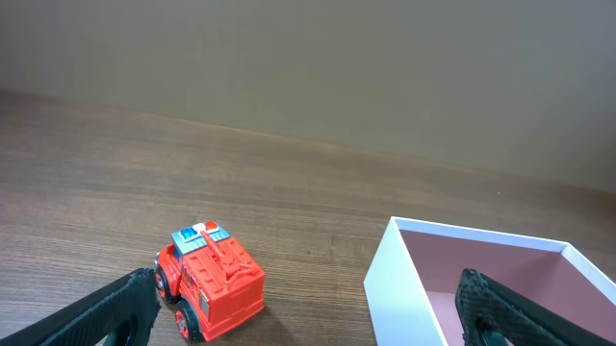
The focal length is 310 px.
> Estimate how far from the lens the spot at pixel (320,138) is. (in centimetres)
around 62.5 centimetres
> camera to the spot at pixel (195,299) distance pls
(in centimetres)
around 20.6 centimetres
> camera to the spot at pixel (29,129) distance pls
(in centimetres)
around 46.1 centimetres
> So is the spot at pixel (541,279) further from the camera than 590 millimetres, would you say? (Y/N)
N
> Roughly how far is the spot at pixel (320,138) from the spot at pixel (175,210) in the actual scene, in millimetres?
around 334 millimetres
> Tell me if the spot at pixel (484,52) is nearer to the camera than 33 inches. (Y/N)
Y
